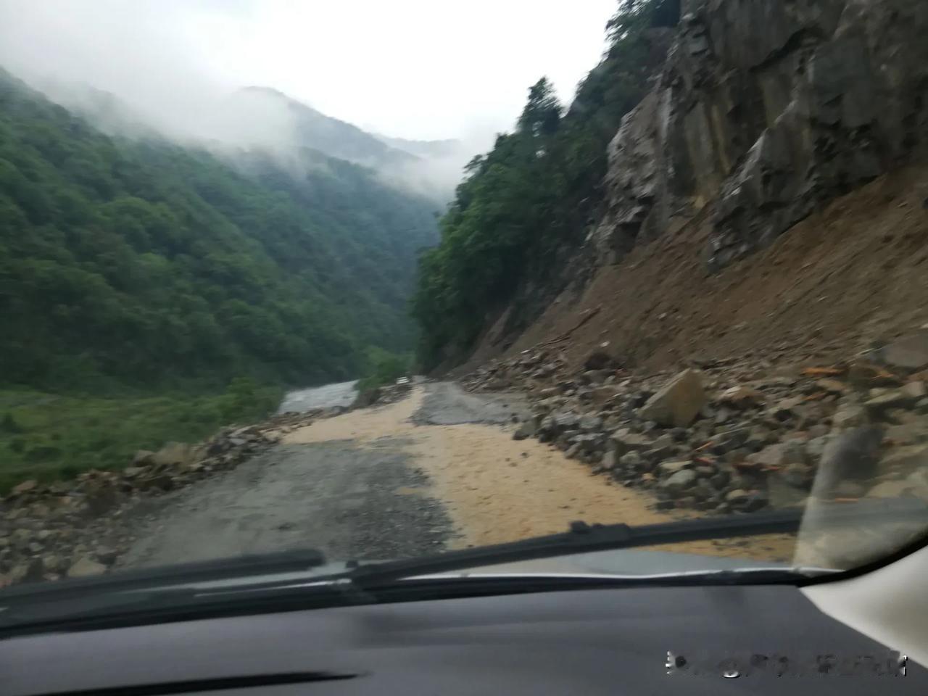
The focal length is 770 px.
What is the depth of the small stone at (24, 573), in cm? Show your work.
Opposite edges: (6, 574), (44, 569)
Physical size ≈ 29.0 cm
Apparent size = √((44 − 6)² + (574 − 569)²) = 38 px
Distance = focal length × physical size / apparent size = 770 × 29.0 / 38 = 587.6 cm
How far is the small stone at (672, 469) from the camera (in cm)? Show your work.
Opposite edges: (658, 471), (691, 460)
Physical size ≈ 31.2 cm
Apparent size = √((691 − 658)² + (471 − 460)²) = 35 px
Distance = focal length × physical size / apparent size = 770 × 31.2 / 35 = 686.4 cm
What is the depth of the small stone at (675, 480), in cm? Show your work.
Opposite edges: (663, 490), (695, 471)
Physical size ≈ 32.1 cm
Apparent size = √((695 − 663)² + (490 − 471)²) = 37 px
Distance = focal length × physical size / apparent size = 770 × 32.1 / 37 = 668.0 cm
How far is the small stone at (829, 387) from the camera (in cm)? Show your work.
Opposite edges: (814, 380), (846, 389)
Physical size ≈ 33.2 cm
Apparent size = √((846 − 814)² + (389 − 380)²) = 33 px
Distance = focal length × physical size / apparent size = 770 × 33.2 / 33 = 774.7 cm
